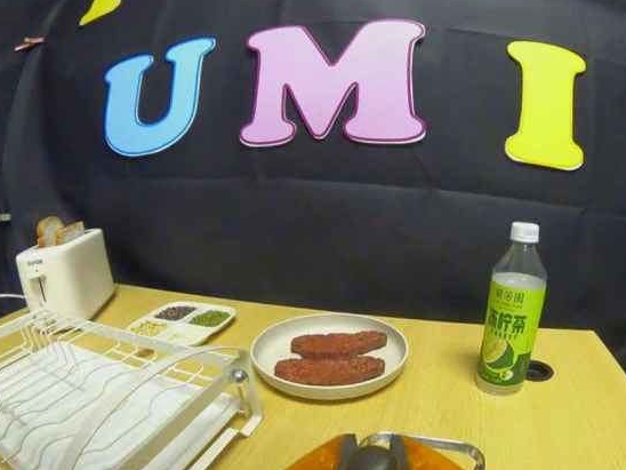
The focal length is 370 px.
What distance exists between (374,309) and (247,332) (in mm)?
249

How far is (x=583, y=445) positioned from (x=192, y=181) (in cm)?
76.7

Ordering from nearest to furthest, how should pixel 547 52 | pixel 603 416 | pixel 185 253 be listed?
pixel 603 416
pixel 547 52
pixel 185 253

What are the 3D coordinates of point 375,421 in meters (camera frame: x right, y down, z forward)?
(0.055, 0.205, 0.315)

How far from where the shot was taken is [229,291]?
73.1 centimetres

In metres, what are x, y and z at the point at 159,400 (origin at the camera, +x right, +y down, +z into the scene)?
(-0.175, 0.193, 0.343)

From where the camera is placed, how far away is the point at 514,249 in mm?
329

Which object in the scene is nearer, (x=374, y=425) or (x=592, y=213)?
(x=374, y=425)

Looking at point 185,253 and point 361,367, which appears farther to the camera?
point 185,253

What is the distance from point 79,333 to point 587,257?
35.80 inches

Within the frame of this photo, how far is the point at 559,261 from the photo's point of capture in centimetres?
57.0

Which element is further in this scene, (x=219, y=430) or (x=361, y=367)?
(x=361, y=367)

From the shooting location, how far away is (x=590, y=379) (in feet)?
1.09

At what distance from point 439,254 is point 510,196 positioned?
0.568 feet

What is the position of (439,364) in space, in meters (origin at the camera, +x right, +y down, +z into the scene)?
(0.158, 0.187, 0.428)

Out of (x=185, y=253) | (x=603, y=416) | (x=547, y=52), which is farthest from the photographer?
(x=185, y=253)

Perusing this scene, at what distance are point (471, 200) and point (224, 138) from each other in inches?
18.32

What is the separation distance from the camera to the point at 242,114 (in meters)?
0.66

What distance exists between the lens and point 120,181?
29.73 inches

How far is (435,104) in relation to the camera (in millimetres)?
580

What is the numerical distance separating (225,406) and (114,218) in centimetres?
62.7

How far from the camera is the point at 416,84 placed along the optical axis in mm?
581

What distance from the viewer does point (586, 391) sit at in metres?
0.31
